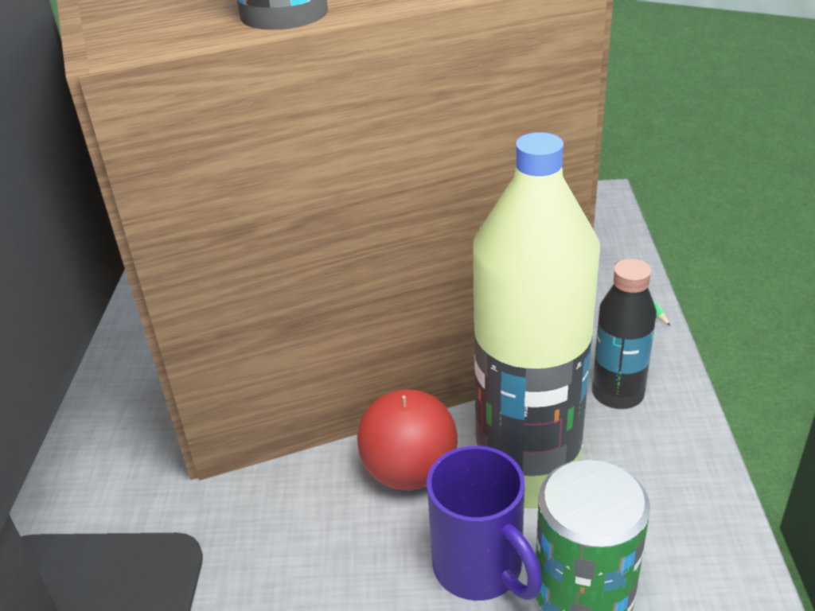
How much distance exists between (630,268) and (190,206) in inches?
14.34

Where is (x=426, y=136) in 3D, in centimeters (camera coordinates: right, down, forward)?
(1.4, -12.4, 66.1)

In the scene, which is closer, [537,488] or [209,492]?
[537,488]

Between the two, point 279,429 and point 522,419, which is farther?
point 279,429

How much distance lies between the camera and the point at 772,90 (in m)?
2.96

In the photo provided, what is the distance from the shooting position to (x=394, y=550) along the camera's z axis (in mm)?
714

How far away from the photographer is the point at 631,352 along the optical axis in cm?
77.9

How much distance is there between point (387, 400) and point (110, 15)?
1.179 feet

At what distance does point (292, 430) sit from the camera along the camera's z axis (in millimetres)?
786

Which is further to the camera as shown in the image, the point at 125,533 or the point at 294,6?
the point at 125,533

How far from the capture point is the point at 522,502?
0.64 meters

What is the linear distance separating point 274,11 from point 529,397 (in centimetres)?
32.3

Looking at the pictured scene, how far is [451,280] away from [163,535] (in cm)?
31.3

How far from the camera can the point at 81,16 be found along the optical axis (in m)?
0.64

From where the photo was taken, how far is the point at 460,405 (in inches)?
33.00

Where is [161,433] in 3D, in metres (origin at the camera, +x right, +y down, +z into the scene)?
(-0.228, 0.118, 0.832)

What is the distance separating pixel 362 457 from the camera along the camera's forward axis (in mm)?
738
